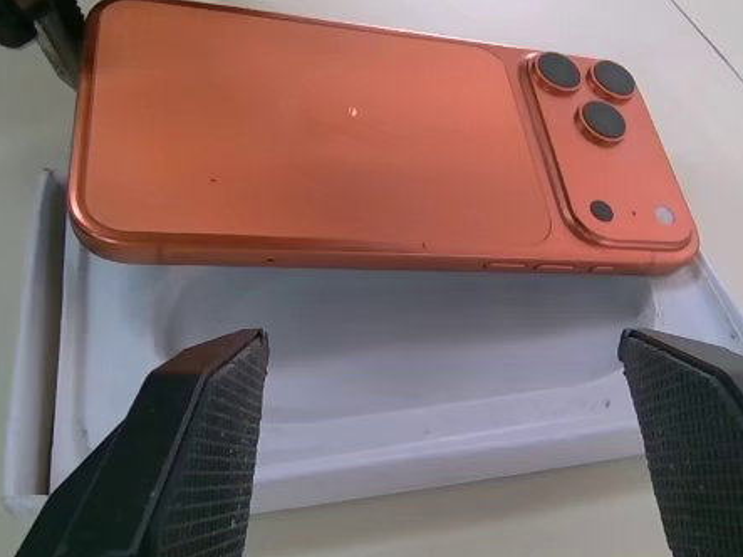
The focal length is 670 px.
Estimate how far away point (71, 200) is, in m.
0.138
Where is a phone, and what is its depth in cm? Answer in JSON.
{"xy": [249, 182], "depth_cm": 15.1}
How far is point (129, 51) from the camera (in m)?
0.162
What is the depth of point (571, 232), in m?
0.174
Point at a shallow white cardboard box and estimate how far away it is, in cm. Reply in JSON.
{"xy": [509, 386], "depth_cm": 17.9}
